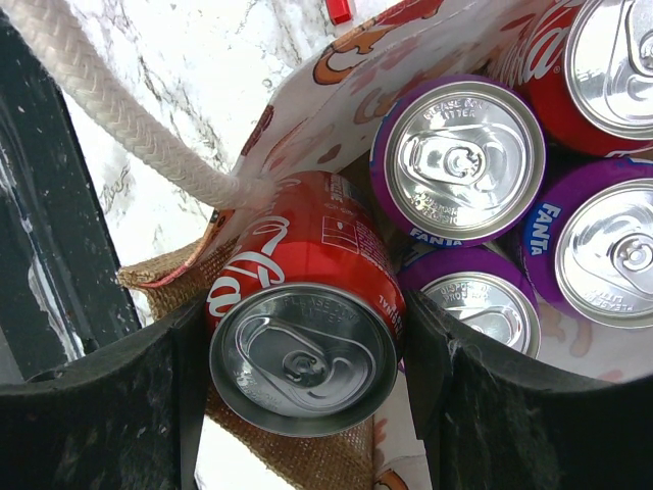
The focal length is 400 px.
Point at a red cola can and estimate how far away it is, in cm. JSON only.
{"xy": [304, 303], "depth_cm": 10.7}
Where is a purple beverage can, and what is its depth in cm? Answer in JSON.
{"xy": [459, 155], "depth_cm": 13.9}
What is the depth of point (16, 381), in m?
0.34
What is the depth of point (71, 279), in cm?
31.4
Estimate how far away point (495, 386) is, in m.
0.07
